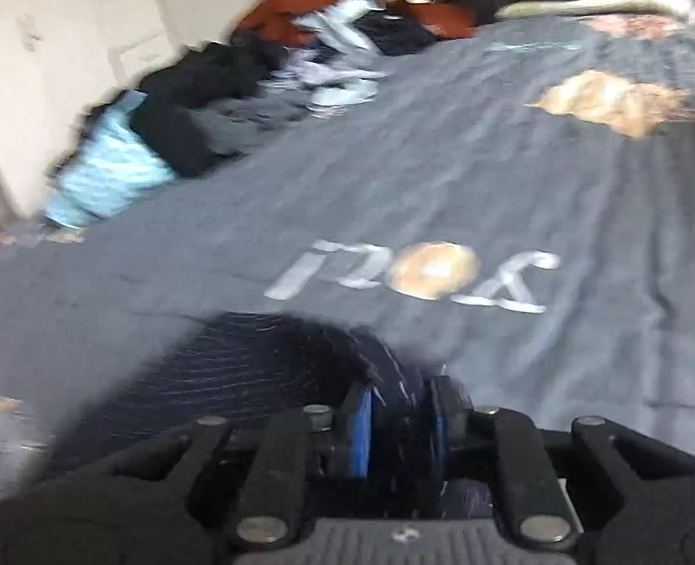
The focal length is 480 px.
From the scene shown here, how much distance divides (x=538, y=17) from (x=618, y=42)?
29.3 centimetres

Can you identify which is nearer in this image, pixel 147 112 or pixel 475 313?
pixel 475 313

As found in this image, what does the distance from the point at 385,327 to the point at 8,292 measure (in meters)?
0.53

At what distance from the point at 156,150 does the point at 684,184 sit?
23.40 inches

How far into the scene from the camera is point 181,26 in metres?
2.11

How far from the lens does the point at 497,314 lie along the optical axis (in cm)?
29.1

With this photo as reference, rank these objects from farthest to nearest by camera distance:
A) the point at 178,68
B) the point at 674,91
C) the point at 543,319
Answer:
the point at 178,68
the point at 674,91
the point at 543,319

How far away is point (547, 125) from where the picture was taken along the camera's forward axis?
19.84 inches

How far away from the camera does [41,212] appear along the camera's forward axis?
2.477 feet

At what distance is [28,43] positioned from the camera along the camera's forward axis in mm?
1546

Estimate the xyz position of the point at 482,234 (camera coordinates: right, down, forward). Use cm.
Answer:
(10.4, -3.8, 36.3)

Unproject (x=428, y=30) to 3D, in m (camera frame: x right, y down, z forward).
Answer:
(0.158, -0.526, 0.903)

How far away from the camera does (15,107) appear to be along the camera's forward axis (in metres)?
1.58

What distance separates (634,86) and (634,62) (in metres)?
0.14

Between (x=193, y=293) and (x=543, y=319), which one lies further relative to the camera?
(x=193, y=293)

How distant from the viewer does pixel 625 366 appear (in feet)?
0.75

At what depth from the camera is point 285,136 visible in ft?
2.16

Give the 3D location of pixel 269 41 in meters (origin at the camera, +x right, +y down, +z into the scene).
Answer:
(-0.144, -0.416, 0.762)

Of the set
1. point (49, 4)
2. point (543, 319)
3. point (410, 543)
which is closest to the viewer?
point (410, 543)

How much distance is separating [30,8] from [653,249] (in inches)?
91.28

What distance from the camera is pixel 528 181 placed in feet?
1.35

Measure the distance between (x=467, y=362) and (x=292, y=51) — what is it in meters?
0.76
